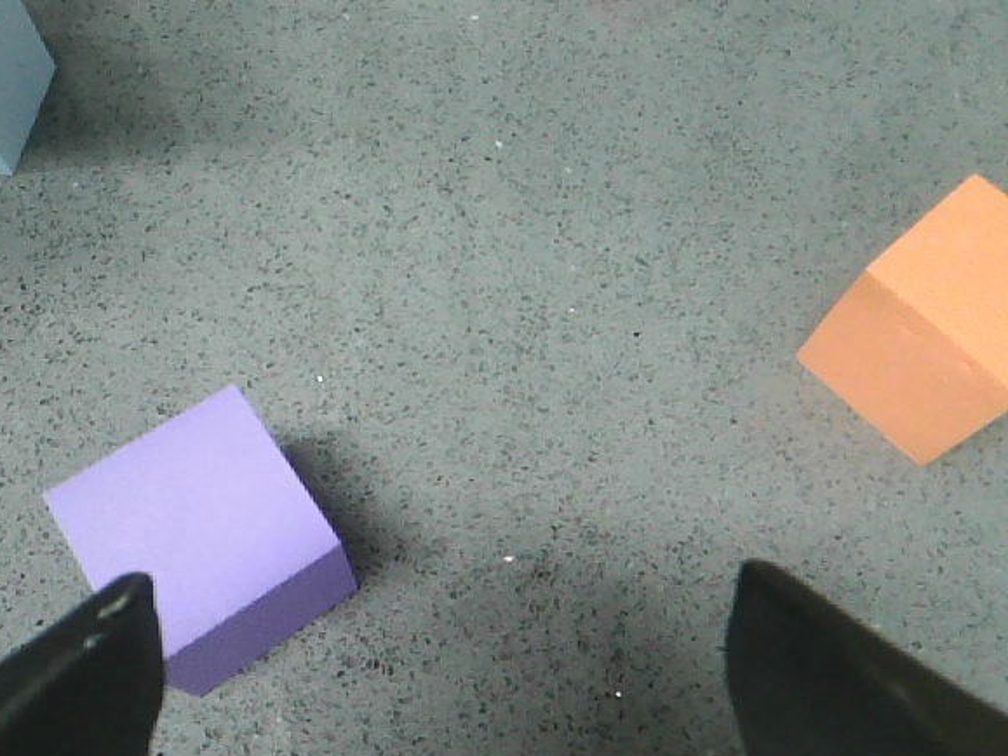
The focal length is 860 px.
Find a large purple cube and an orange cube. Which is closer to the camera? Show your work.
Large purple cube: at (201, 506), depth: about 24.0 cm
Orange cube: at (909, 347), depth: about 27.9 cm
Depths: 24.0 < 27.9
Answer: large purple cube
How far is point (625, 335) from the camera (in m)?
0.33
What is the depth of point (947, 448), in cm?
29.4
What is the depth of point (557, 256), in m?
0.34
